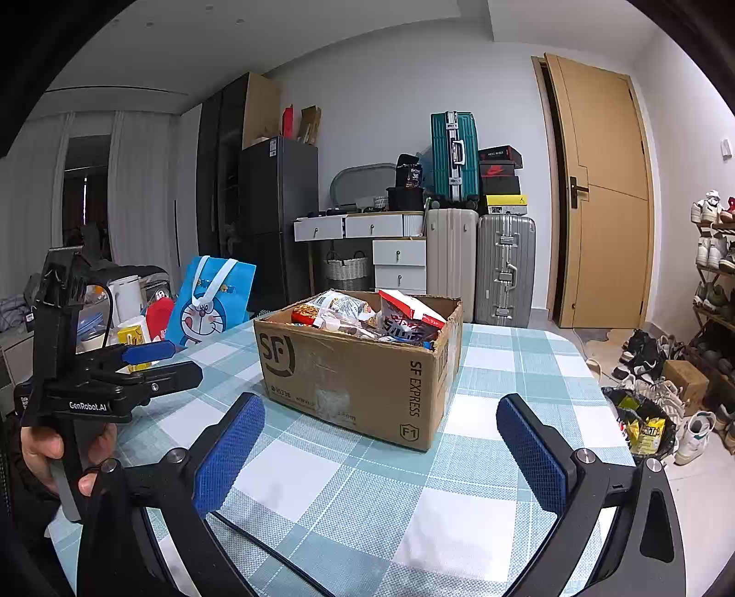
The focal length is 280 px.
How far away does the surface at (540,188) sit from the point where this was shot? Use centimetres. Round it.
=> Approximately 197 cm.
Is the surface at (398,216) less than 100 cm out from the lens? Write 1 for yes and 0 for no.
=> 0
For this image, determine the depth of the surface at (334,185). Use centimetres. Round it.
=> Approximately 246 cm.
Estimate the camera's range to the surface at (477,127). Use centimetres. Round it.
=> Approximately 194 cm.
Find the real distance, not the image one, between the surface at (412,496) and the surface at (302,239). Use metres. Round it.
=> Approximately 2.25 m.
